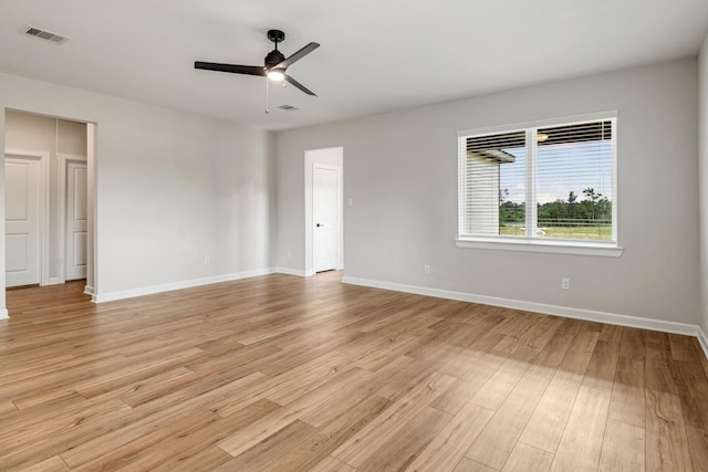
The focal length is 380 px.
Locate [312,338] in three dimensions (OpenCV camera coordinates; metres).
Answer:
(-0.39, 0.96, 3.60)

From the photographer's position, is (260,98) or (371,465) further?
(260,98)

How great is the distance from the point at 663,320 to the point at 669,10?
283 centimetres

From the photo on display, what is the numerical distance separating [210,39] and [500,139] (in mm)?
3513

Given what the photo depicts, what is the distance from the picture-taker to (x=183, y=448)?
6.31ft

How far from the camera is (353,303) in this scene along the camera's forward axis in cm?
501

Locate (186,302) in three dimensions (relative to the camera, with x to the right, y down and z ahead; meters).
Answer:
(-2.21, 0.88, 5.07)

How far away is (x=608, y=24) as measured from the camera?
10.2ft

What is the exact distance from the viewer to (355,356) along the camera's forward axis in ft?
10.4

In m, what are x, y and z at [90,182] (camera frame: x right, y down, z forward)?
(-3.63, -0.73, 5.29)

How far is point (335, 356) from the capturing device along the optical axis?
10.4 ft

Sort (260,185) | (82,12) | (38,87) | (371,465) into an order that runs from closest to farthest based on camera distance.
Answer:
(371,465) → (82,12) → (38,87) → (260,185)

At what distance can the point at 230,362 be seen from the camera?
304 centimetres

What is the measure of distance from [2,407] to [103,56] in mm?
3162

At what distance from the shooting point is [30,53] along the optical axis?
146 inches

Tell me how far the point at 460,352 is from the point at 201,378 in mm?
2072

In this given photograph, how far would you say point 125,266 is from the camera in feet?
17.5

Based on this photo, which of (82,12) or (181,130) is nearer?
(82,12)

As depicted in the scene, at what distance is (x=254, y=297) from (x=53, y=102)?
11.1ft

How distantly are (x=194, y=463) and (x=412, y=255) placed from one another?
13.9 ft

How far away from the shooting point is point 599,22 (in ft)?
10.1

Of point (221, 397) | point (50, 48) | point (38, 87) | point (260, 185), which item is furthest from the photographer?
point (260, 185)

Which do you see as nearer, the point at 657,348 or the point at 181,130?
the point at 657,348
